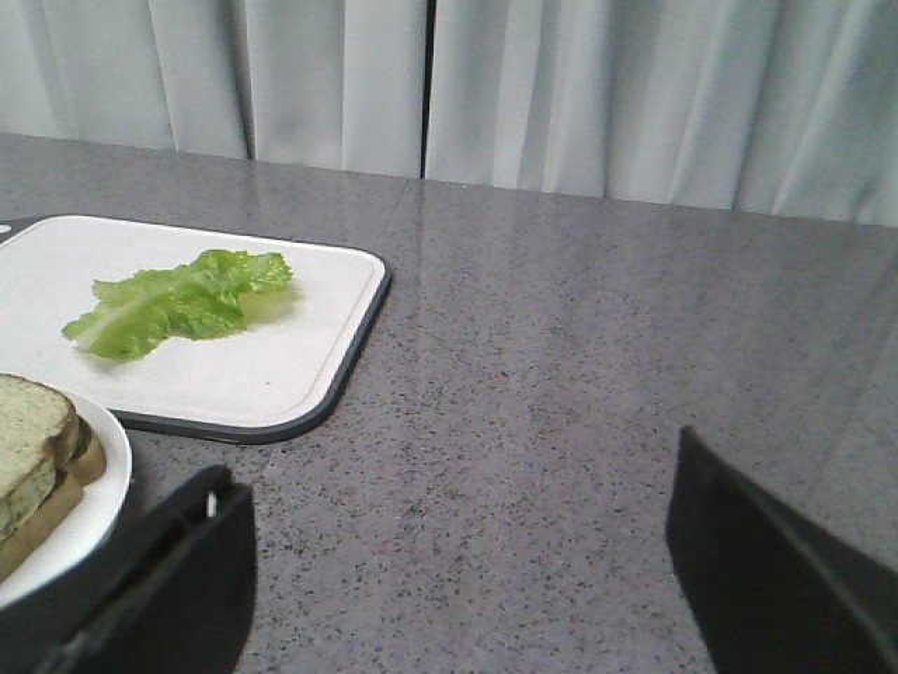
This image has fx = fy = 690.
In the image, the sideways direction toward the white plate seen at column 89, row 523 for the gripper is left.
Increasing the gripper's distance from the bread slice seen at column 38, row 420 requires a lateral move to the right.
the on-screen vertical direction for getting the bread slice seen at column 38, row 420 to the white plate seen at column 89, row 523 is down
